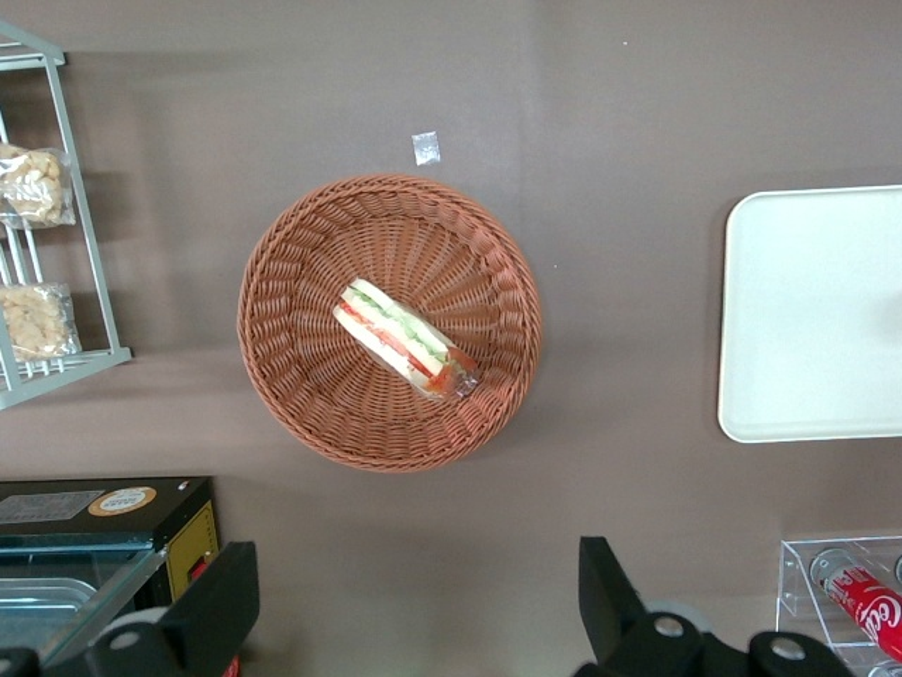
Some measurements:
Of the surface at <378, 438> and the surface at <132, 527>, the surface at <378, 438> is lower.
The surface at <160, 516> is 0.093 m above the table.
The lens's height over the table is 0.577 m.
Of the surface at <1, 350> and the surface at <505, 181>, the surface at <505, 181> is lower.
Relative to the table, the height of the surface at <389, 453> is 0.045 m.
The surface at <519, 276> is 0.054 m above the table.
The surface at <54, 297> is 0.050 m above the table.
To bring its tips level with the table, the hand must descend 0.428 m.
